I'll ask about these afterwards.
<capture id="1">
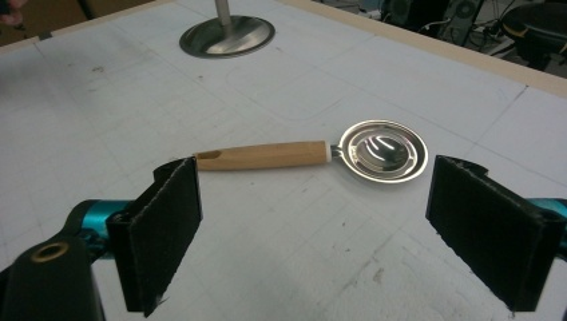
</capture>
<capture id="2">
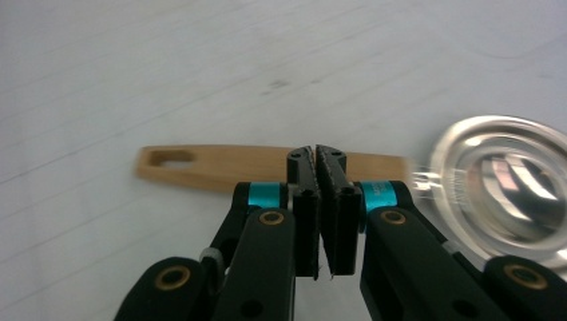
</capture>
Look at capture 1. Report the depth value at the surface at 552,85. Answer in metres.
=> approx. 0.314 m
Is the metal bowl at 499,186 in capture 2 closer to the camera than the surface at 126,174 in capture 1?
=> yep
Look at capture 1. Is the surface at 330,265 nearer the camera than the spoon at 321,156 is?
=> yep
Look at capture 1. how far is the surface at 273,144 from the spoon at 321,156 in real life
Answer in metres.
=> approx. 0.042 m
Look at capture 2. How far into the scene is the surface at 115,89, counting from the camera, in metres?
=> approx. 0.162 m
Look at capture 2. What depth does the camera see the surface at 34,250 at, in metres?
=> approx. 0.123 m
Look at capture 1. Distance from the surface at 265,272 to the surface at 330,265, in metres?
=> approx. 0.043 m
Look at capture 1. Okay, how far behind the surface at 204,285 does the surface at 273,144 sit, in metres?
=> approx. 0.068 m
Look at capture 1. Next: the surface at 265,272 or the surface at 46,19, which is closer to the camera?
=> the surface at 265,272
